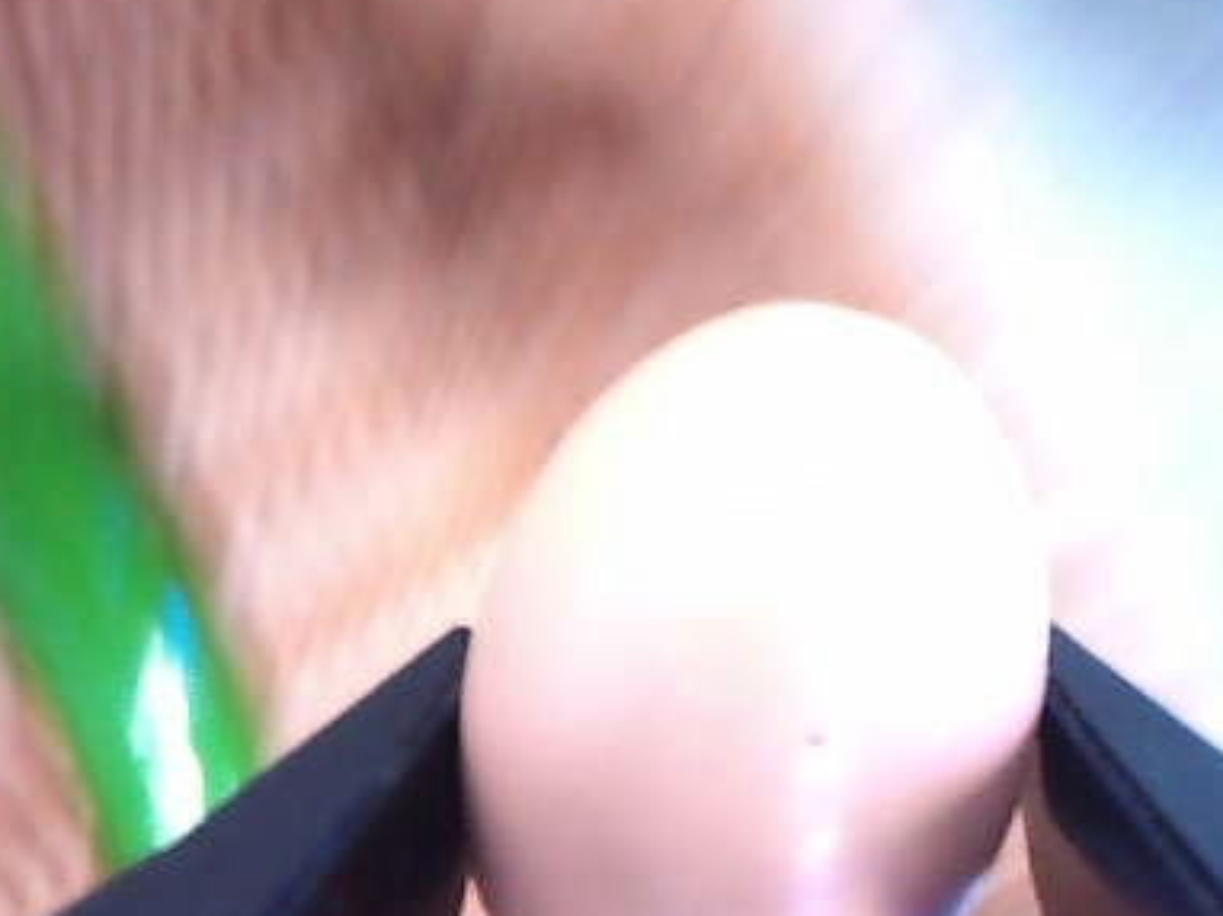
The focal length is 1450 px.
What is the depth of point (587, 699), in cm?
9.1
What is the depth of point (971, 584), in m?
0.096
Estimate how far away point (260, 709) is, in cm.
20.0
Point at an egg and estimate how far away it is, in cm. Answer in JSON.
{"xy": [750, 680], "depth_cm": 8.9}
